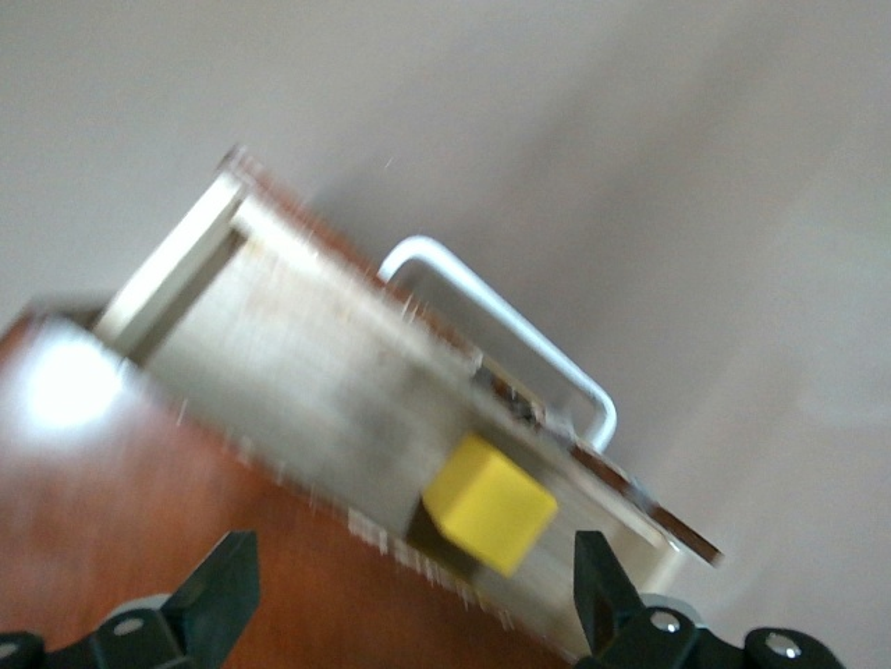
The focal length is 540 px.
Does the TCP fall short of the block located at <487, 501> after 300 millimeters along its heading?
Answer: no
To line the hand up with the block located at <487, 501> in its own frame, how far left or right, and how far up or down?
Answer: The gripper should go 3.0 centimeters to the right and 3.3 centimeters down.
